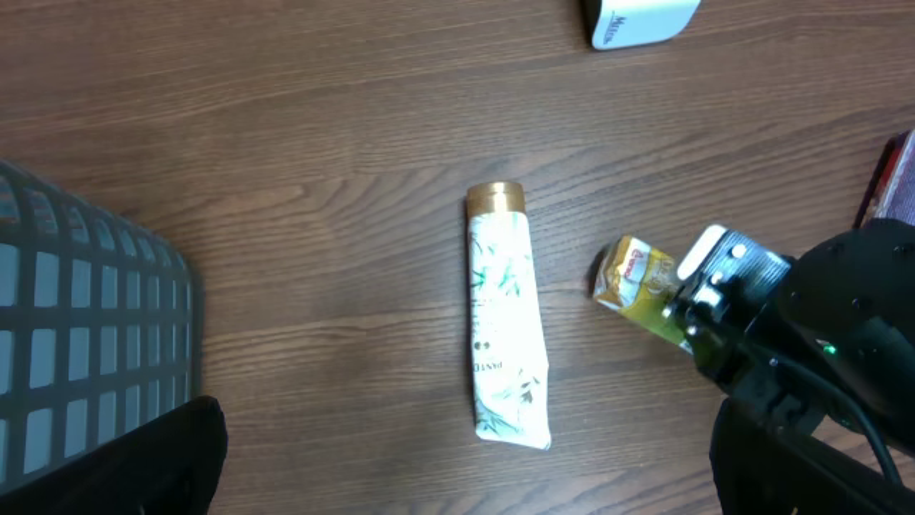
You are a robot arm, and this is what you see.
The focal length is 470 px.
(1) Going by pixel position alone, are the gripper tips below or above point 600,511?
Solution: Above.
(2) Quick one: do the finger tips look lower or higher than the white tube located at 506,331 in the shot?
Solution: Lower.
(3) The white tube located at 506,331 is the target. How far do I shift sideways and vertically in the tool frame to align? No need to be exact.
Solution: Right 4 cm; down 13 cm.
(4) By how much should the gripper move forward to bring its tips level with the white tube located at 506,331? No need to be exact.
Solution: 22 cm.
